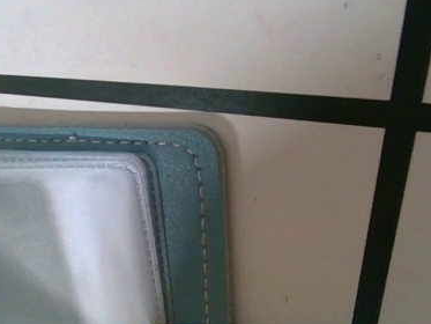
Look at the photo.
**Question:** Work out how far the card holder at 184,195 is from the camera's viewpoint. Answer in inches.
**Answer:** Approximately 3.1 in.

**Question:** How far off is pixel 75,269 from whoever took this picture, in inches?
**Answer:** Approximately 3.5 in.

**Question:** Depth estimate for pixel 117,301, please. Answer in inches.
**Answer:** Approximately 3.5 in.

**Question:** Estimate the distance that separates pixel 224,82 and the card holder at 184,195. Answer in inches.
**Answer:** Approximately 0.8 in.

